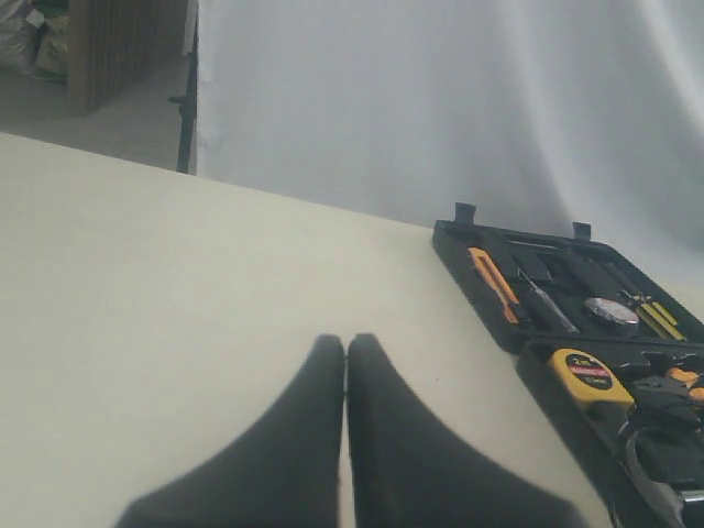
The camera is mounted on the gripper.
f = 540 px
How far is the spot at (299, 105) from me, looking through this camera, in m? About 0.662 meters
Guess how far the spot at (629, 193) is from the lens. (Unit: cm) About 68.5 centimeters
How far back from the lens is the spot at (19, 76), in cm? About 231.5 centimeters
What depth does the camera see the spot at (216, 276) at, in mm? About 440 millimeters
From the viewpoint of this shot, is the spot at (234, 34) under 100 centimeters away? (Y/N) Y
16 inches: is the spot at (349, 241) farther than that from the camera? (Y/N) Y
